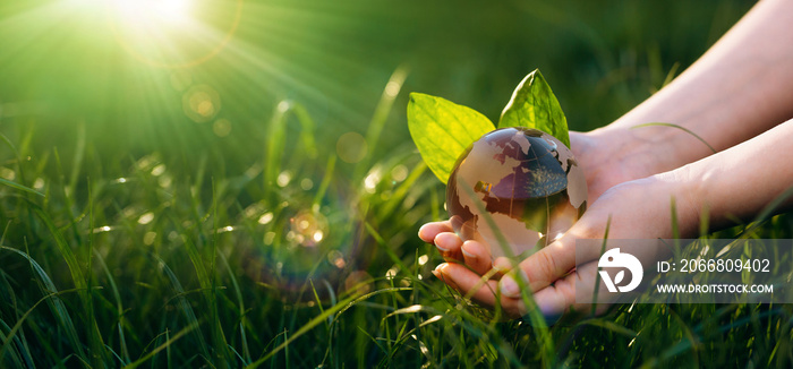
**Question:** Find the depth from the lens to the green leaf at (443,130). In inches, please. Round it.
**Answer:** 19

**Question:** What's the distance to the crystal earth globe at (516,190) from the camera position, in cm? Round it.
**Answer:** 41

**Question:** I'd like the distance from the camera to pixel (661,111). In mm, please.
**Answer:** 581

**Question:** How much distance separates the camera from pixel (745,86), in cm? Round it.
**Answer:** 57

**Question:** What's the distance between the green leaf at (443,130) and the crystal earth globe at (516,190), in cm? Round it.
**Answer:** 8

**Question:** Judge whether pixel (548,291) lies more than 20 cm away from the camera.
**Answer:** yes

